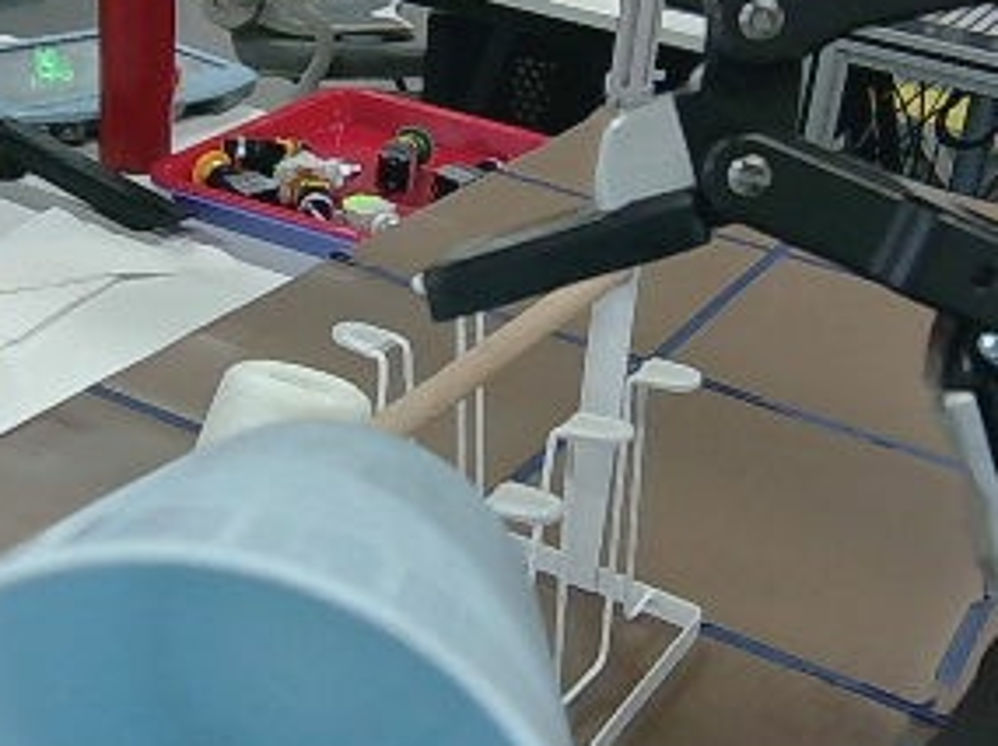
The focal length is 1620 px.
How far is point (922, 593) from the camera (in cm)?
80.4
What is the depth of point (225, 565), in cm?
14.7
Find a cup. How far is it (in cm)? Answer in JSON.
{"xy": [267, 390], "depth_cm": 59.2}
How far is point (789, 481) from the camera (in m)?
0.892
